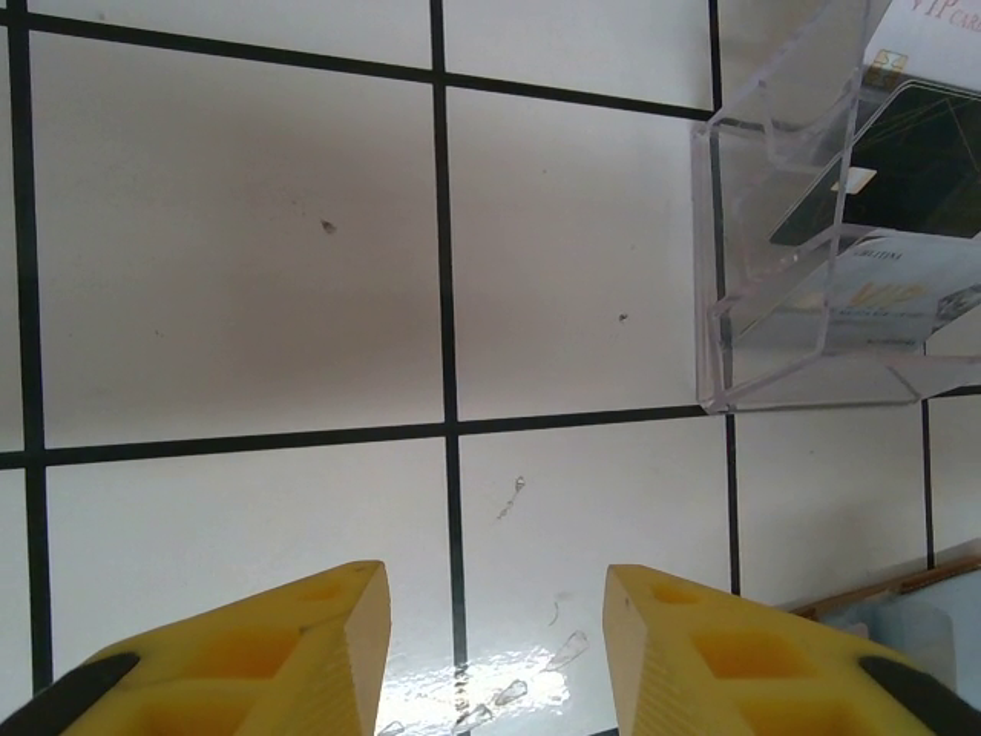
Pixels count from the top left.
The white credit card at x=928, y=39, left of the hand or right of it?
Right
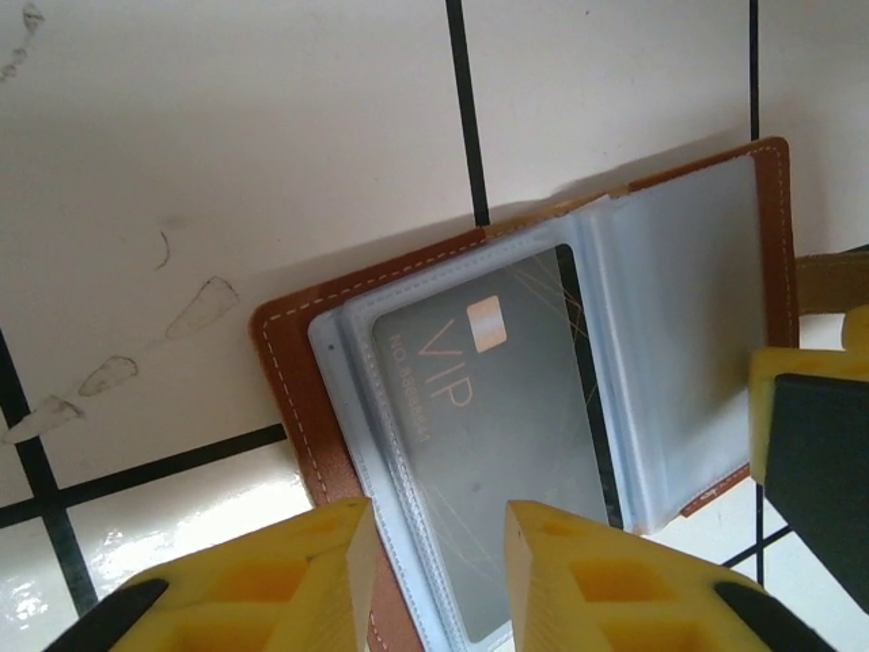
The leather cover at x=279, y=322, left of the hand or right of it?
Left
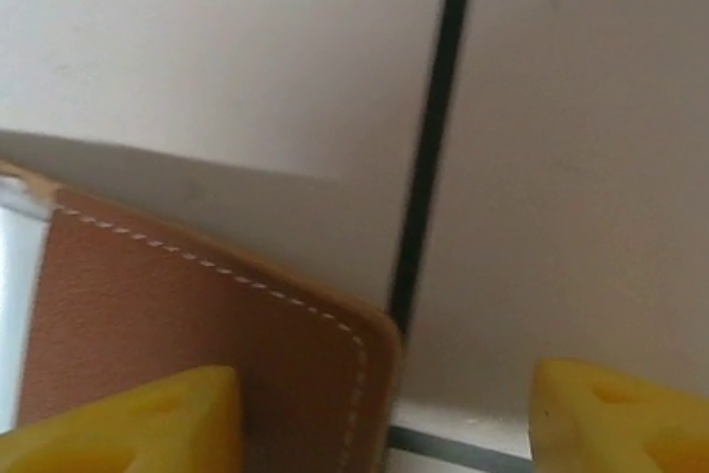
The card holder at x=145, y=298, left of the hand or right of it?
Left
